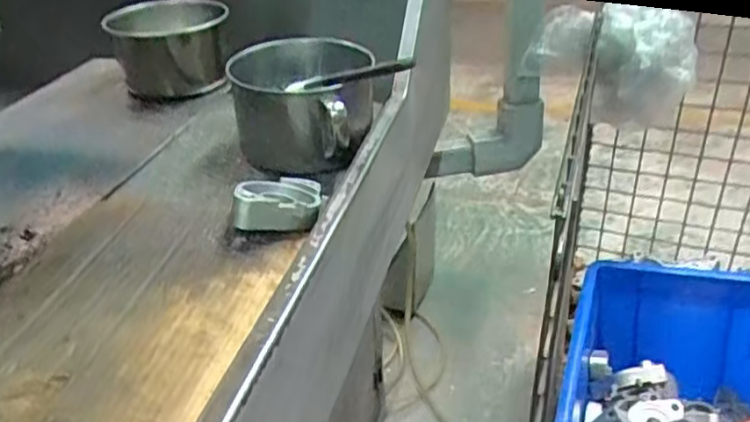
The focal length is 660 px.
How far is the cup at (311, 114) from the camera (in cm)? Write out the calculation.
Edge pixels: (226, 77), (373, 78)
True size ≈ 13.8 cm
Size in the image = √((373 - 226)² + (78 - 77)²) = 147 px
Distance from the camera = focal length × true size / size in the image = 660 × 13.8 / 147 = 62.0 cm
